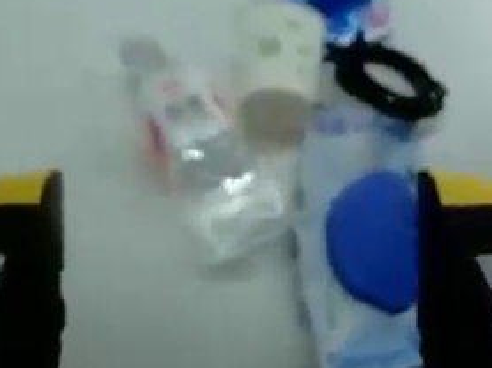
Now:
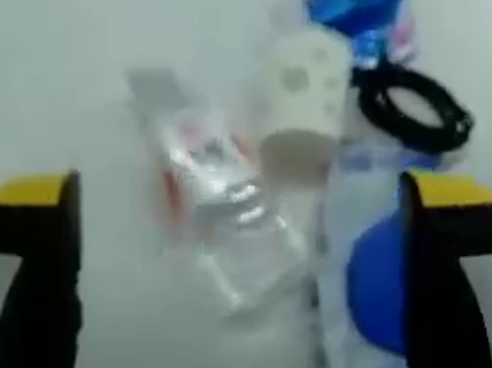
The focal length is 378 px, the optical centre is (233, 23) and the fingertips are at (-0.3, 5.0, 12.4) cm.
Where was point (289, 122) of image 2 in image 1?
[263, 83]
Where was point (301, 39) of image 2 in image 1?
[274, 10]
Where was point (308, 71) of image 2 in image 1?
[281, 39]
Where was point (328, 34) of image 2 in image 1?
[302, 8]
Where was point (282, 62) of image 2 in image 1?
[256, 32]
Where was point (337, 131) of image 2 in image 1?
[309, 93]
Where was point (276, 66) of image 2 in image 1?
[252, 35]
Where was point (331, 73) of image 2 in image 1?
[304, 41]
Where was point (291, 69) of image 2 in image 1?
[265, 38]
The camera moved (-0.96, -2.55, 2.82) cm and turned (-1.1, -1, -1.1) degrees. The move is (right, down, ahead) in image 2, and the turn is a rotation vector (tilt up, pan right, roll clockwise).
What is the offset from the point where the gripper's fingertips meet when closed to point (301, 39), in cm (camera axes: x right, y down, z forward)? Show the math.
Match in image 1: (274, 10)
Lens distortion: small
Without the rotation = (274, 10) rotated by (1.1, 1, 1.1) degrees = (281, 4)
Disparity in y = 4 − 39 = -35 px
Pixels from centre = 4 − 23 = -19 px
Depth = (focal length × move down − pixels from centre × move ahead) / disparity = (378 × (-2.55) − (-19) × 2.82) / (-35) = (-963.9 − (-53.58)) / (-35) = -910.32 / (-35) = 26.0 cm
Right of the camera = (x − centre x) × depth / focal length = (301 − 233) × 26.0 / 378 = 4.7 cm
Down from the camera = (y − centre y) × depth / focal length = (39 − 23) × 26.0 / 378 = 1.1 cm
From the fingertips = (right, down, depth) − fingertips = (4.7, 1.1, 26.0) − (-0.3, 5.0, 12.4) = (5.0, -3.9, 13.6) cm
Would closing now pinch that exact spot? no
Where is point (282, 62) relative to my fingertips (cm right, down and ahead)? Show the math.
Match in image 1: (256, 32)
Lens distortion: small
Without the rotation = (256, 32) rotated by (1.1, 1, 1.1) degrees = (263, 25)
Disparity in y = 25 − 62 = -37 px
Pixels from centre = 25 − 23 = 2 px
Depth = (focal length × move down − pixels from centre × move ahead) / disparity = (378 × (-2.55) − 2 × 2.82) / (-37) = (-963.9 − 5.64) / (-37) = -969.54 / (-37) = 26.2 cm
Right of the camera = (x − centre x) × depth / focal length = (282 − 233) × 26.2 / 378 = 3.4 cm
Down from the camera = (y − centre y) × depth / focal length = (62 − 23) × 26.2 / 378 = 2.7 cm
From the fingertips = (right, down, depth) − fingertips = (3.4, 2.7, 26.2) − (-0.3, 5.0, 12.4) = (3.7, -2.3, 13.8) cm
Would closing now pinch that exact spot? no
